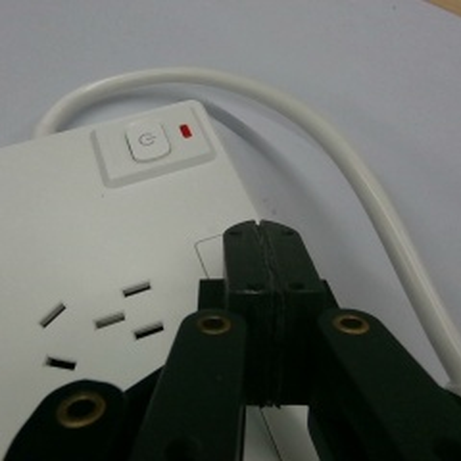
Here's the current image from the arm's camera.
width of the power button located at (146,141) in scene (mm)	12
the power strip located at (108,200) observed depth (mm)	131
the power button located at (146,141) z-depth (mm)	142
